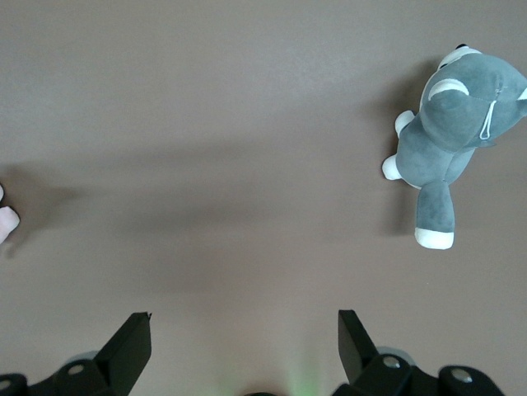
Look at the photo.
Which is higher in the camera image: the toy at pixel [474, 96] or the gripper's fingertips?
the toy at pixel [474, 96]
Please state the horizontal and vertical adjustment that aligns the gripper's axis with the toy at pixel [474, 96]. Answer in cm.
right 25.1 centimetres and up 15.2 centimetres
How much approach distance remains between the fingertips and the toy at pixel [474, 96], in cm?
21.2 centimetres
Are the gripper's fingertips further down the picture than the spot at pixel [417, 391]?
no
